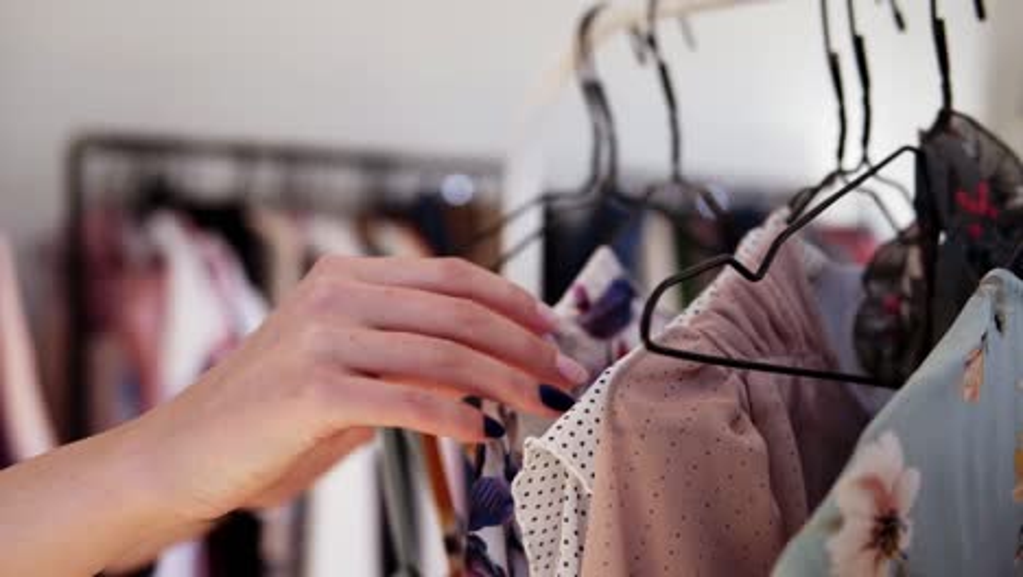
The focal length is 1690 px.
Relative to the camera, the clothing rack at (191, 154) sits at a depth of 11ft.
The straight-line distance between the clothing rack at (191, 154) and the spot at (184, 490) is 7ft.
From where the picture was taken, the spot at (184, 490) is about 5ft away.
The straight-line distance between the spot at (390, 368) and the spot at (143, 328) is 6ft.
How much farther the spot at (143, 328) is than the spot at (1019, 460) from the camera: 6ft.
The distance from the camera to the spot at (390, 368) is 5ft.
